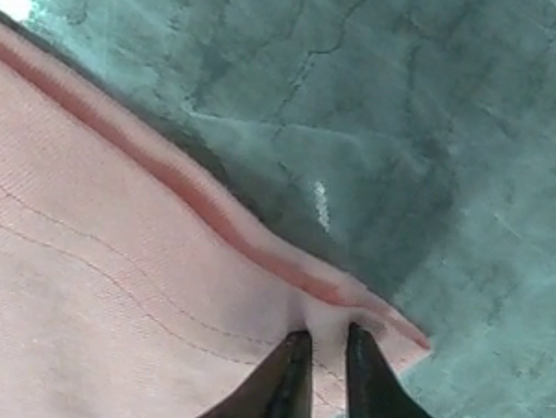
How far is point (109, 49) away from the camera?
0.363 feet

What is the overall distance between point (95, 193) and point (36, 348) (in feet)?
0.139

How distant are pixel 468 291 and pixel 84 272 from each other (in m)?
0.074

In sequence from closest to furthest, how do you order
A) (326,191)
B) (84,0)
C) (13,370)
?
(84,0) → (326,191) → (13,370)

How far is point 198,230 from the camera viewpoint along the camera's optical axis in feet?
0.430

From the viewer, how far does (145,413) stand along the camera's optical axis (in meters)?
0.163

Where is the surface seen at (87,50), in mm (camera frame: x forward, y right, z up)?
(111, -27, 23)

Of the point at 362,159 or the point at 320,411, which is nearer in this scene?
the point at 362,159

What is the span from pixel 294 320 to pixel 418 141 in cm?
4.7

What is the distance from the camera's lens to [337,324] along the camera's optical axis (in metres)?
0.146

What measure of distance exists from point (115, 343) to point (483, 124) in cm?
8.4

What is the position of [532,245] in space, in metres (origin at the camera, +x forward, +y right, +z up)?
(0.135, 0.049, -0.007)

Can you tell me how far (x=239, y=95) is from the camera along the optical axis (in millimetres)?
115

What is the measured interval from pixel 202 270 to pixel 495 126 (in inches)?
2.33

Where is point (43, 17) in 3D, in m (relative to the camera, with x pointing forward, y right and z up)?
(0.108, -0.033, 0.027)

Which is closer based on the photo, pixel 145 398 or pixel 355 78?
pixel 355 78

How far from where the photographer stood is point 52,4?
0.349ft

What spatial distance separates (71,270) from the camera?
5.38 inches

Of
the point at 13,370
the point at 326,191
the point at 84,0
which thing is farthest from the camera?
the point at 13,370

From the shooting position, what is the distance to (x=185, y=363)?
153mm

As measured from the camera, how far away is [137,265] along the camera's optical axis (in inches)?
5.35

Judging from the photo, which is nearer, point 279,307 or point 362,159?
point 362,159
